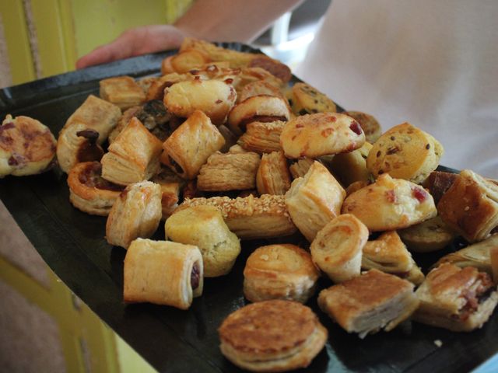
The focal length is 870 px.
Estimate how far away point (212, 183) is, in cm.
48.9
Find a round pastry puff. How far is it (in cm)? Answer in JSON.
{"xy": [390, 204], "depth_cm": 43.0}
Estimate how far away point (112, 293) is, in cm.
43.7
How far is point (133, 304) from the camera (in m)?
0.427
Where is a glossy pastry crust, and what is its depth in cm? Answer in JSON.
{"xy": [163, 273], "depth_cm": 41.9}
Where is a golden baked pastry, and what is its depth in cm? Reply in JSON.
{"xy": [369, 302], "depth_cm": 39.4}
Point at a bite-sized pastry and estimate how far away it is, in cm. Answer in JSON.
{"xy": [250, 214], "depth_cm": 45.4}
